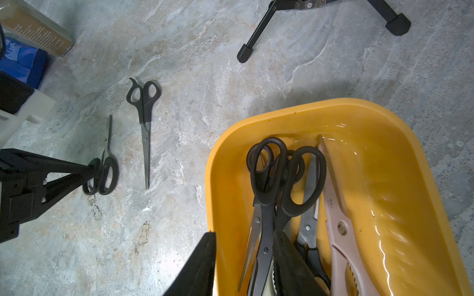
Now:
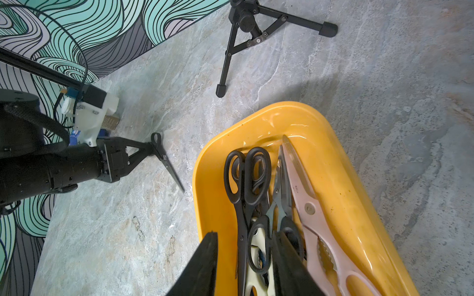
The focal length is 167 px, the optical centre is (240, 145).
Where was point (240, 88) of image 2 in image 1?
[269, 60]
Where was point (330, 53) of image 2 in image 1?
[391, 54]
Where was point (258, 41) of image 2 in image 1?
[309, 6]
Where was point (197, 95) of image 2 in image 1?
[205, 48]
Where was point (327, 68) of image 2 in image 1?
[384, 71]
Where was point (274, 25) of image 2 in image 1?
out of view
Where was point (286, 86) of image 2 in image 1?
[330, 76]
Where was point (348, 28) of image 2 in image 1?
[417, 33]
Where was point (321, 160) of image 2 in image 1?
[362, 176]
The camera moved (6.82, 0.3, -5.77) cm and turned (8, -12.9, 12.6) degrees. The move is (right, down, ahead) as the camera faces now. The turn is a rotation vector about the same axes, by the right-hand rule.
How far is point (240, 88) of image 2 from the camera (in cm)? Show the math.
In image 1: (269, 60)
Lens distortion: small, but non-square pixels can throw off triangulation
Estimated depth: about 28.1 cm
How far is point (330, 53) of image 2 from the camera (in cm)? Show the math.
In image 1: (391, 54)
Lens distortion: small, but non-square pixels can throw off triangulation
Estimated depth: about 22.1 cm
